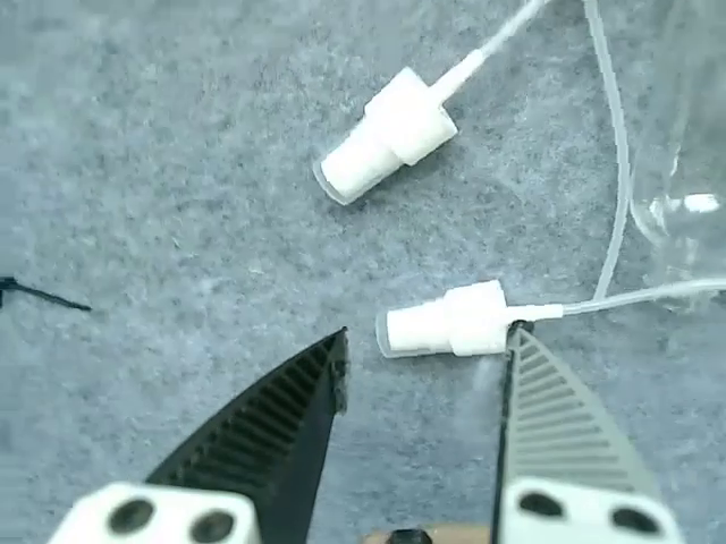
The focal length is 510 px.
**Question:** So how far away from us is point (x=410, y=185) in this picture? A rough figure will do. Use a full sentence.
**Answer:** Point (x=410, y=185) has a depth from the camera of 17 centimeters.

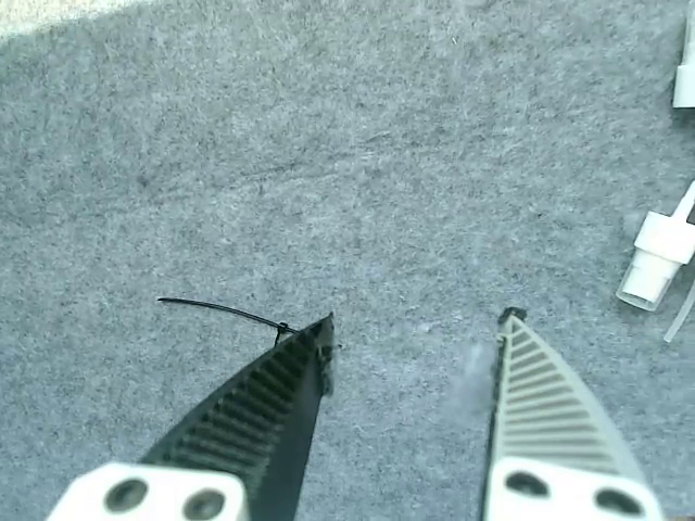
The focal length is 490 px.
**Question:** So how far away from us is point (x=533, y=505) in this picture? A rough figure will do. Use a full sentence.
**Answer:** Point (x=533, y=505) has a depth from the camera of 7 centimeters.

